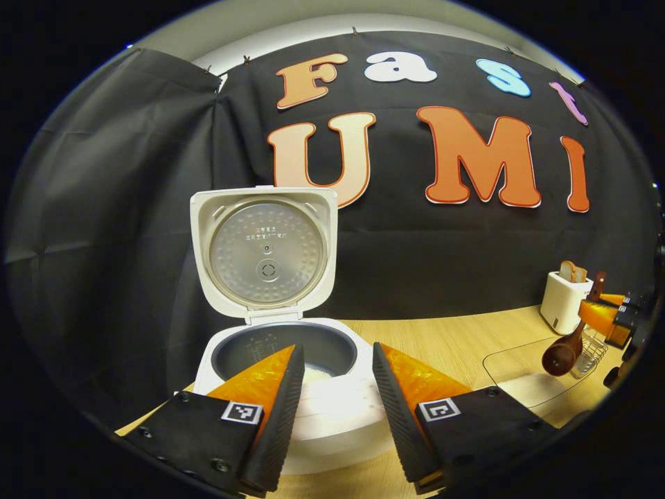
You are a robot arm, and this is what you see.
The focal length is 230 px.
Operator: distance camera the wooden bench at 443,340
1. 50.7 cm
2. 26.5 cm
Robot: 1
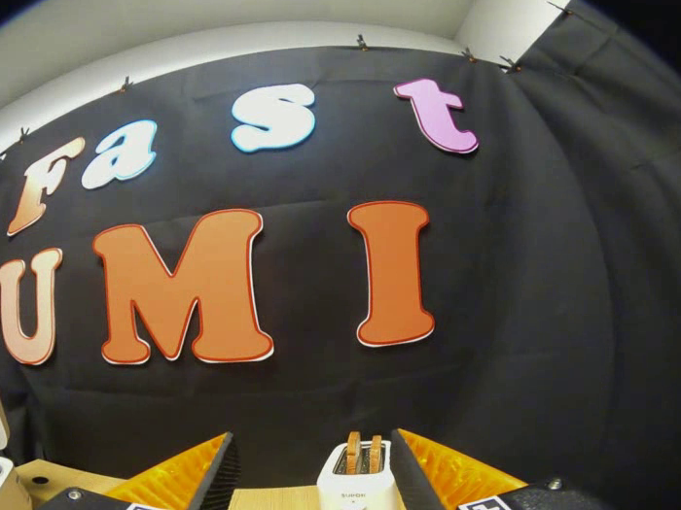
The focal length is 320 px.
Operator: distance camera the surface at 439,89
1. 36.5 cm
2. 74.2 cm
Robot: 2
